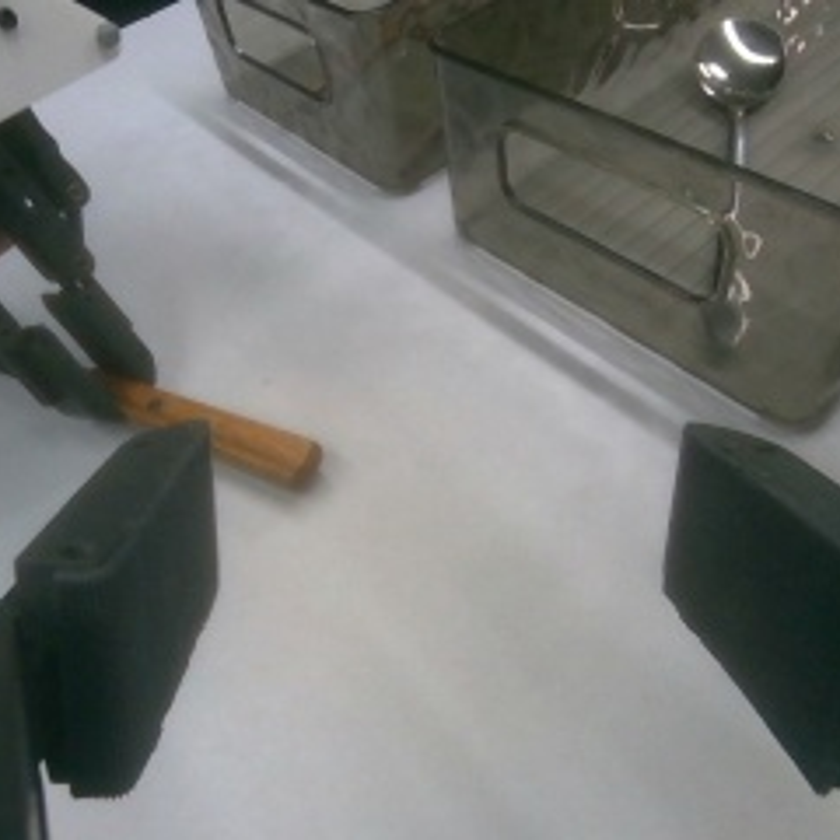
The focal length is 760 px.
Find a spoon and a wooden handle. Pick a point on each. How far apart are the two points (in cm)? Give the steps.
Spoon: at (743, 50), depth ≈ 30.5 cm
Wooden handle: at (257, 446), depth ≈ 23.5 cm
Difference across the image ≈ 24.4 cm
Depth difference = 30.5 - 23.5 = 7.0 cm
Distance = sqrt(difference across the image^2 + depth difference^2) = sqrt(24.4^2 + 7.0^2) = 25.4 cm
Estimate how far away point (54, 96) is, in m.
0.432
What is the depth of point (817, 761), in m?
0.073
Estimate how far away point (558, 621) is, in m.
0.198
